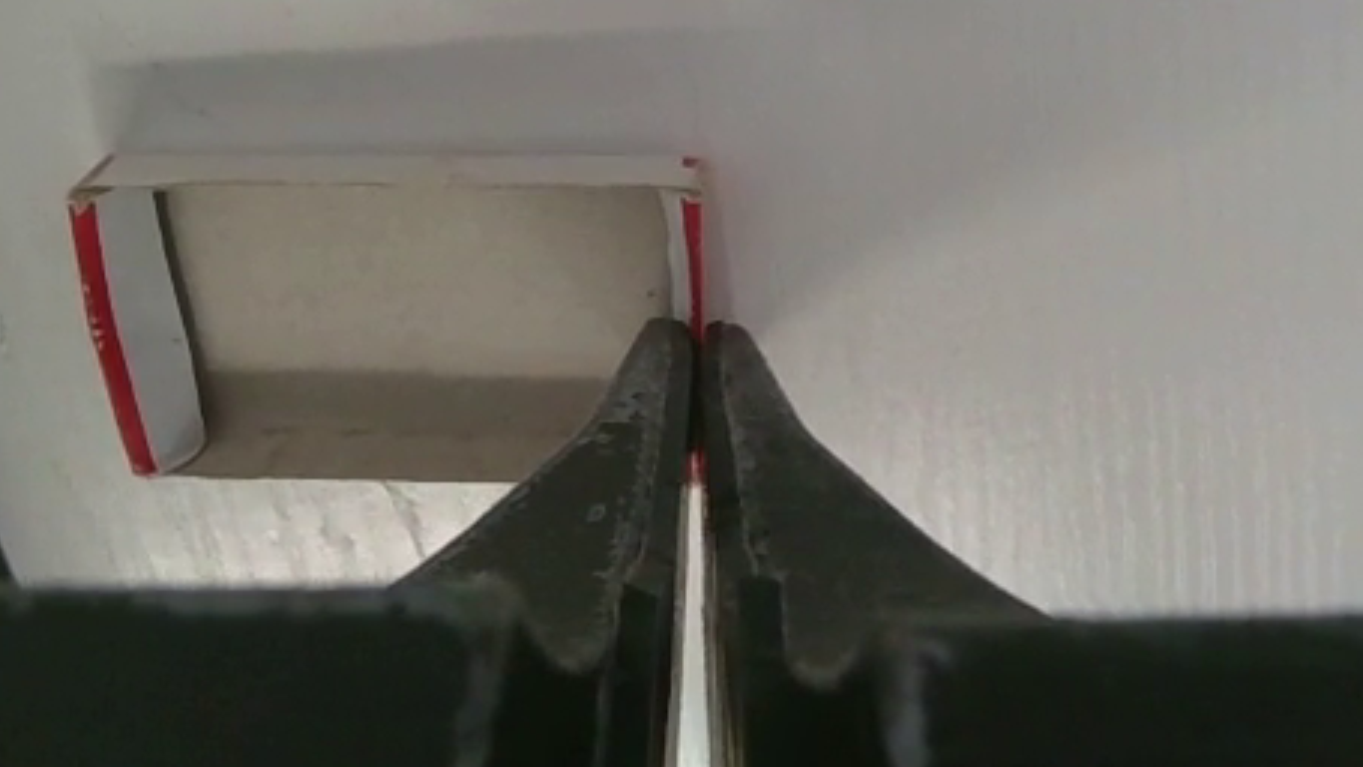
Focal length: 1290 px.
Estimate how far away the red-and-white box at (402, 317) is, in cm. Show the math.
Real size ≈ 6.9 cm
Edges: (87, 315), (701, 320)
Apparent size = √((701 - 87)² + (320 - 315)²) = 614 px
Distance = focal length × real size / apparent size = 1290 × 6.9 / 614 = 14.5 cm
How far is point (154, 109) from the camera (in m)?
0.142
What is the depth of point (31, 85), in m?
0.141
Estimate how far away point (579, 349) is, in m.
0.152
